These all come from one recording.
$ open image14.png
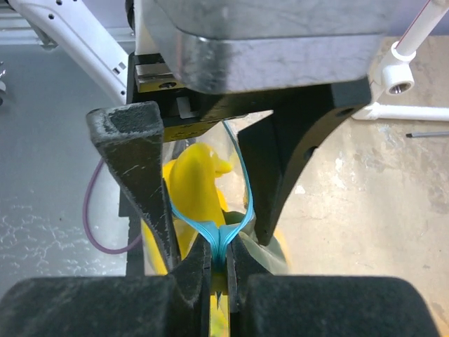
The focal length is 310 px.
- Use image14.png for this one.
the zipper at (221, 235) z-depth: 11.3cm.
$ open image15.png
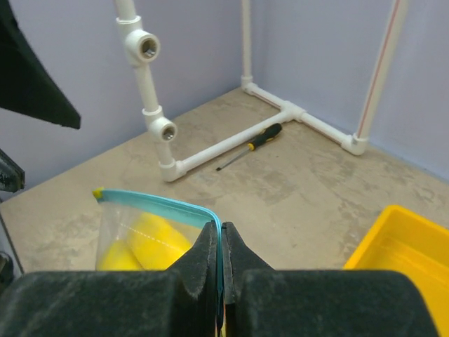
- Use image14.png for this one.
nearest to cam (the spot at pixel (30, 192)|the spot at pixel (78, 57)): The spot at pixel (78, 57).
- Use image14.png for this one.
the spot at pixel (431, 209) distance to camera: 52.2cm.
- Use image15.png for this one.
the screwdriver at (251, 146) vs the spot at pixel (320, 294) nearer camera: The spot at pixel (320, 294).
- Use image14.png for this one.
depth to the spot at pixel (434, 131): 57.4cm.
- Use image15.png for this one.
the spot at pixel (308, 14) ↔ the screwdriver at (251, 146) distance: 33.3cm.
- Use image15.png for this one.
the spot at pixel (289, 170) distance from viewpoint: 65.3cm.
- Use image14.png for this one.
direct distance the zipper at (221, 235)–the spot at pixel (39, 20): 35.0cm.
